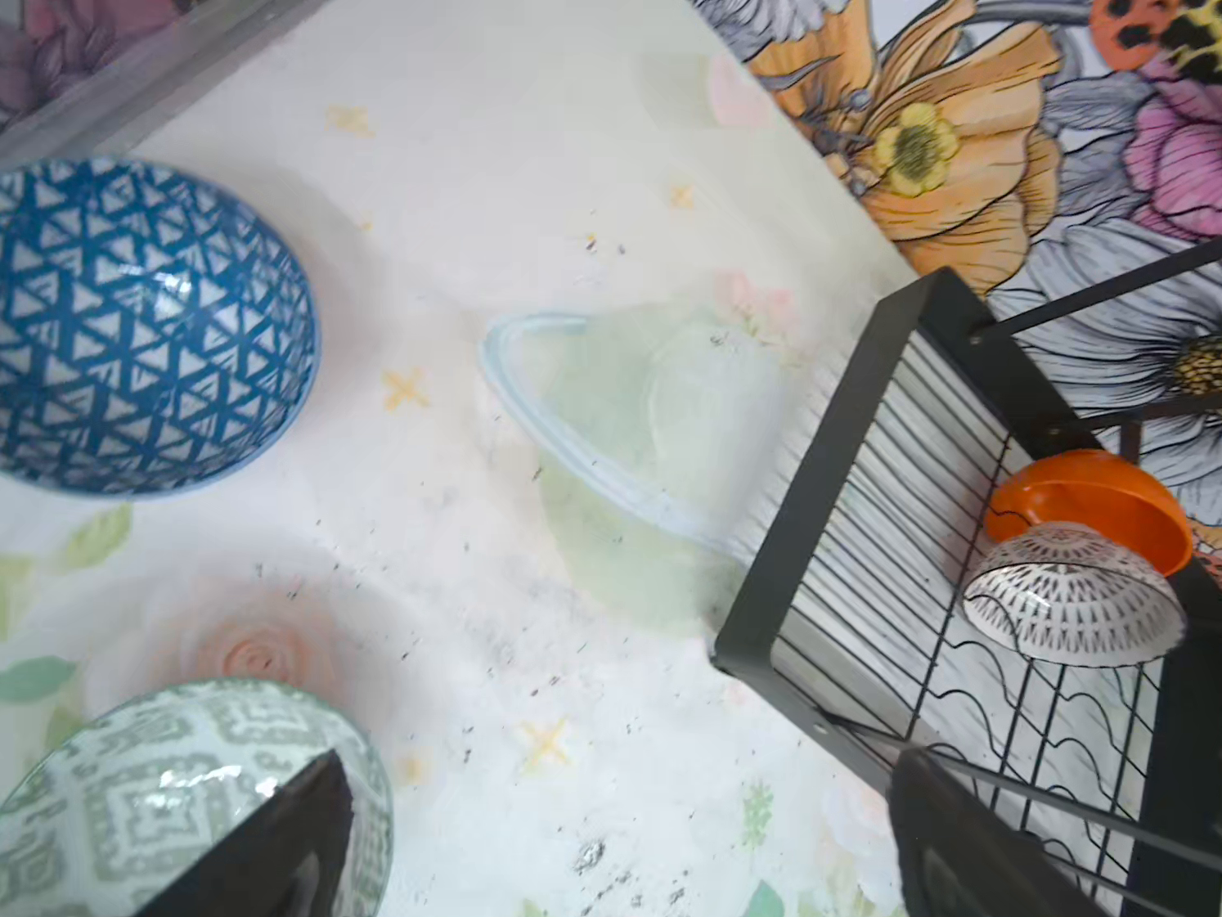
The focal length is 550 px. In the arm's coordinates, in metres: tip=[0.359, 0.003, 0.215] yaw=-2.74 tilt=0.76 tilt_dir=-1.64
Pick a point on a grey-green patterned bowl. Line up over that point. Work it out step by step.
Grey-green patterned bowl: pixel (132, 799)
Where the gripper would land: (457, 661)
Error right in the picture ≈ -0.118 m
Error up in the picture ≈ -0.040 m
Picture right, in the arm's axes = (cos(yaw), sin(yaw)) = (cos(-2.74), sin(-2.74)) = (-0.920, -0.391)
Picture up, in the arm's axes = (-sin(yaw), cos(yaw)) = (0.391, -0.920)
Move = error right · picture right + error up · picture up = -0.118 · (-0.920, -0.391) + (-0.040) · (0.391, -0.920) = (0.093, 0.083) m
Goal = tip + move = (0.359, 0.003) + (0.093, 0.083) = (0.452, 0.086) m
Length of the move = √(0.093² + 0.083²) = 0.125 m
Lined up before moving (within 0.02 m)? 0.125 ≥ 0.02, so no
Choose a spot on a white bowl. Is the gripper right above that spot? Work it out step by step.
White bowl: pixel (1065, 598)
Where the gripper would land: (457, 661)
Error right in the picture ≈ 0.423 m
Error up in the picture ≈ 0.024 m
Picture right, in the arm's axes = (cos(yaw), sin(yaw)) = (cos(-2.74), sin(-2.74)) = (-0.920, -0.391)
Picture up, in the arm's axes = (-sin(yaw), cos(yaw)) = (0.391, -0.920)
Move = error right · picture right + error up · picture up = 0.423 · (-0.920, -0.391) + 0.024 · (0.391, -0.920) = (-0.380, -0.187) m
Goal = tip + move = (0.359, 0.003) + (-0.380, -0.187) = (-0.021, -0.184) m
Length of the move = √((-0.380)² + (-0.187)²) = 0.424 m
Lined up (within 0.02 m)? 0.424 ≥ 0.02, so no
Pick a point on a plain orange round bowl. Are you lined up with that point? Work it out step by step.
Plain orange round bowl: pixel (1093, 488)
Where the gripper would land: (457, 661)
Error right in the picture ≈ 0.395 m
Error up in the picture ≈ 0.092 m
Picture right, in the arm's axes = (cos(yaw), sin(yaw)) = (cos(-2.74), sin(-2.74)) = (-0.920, -0.391)
Picture up, in the arm's axes = (-sin(yaw), cos(yaw)) = (0.391, -0.920)
Move = error right · picture right + error up · picture up = 0.395 · (-0.920, -0.391) + 0.092 · (0.391, -0.920) = (-0.327, -0.239) m
Goal = tip + move = (0.359, 0.003) + (-0.327, -0.239) = (0.032, -0.236) m
Length of the move = √((-0.327)² + (-0.239)²) = 0.405 m
Lined up (within 0.02 m)? 0.405 ≥ 0.02, so no
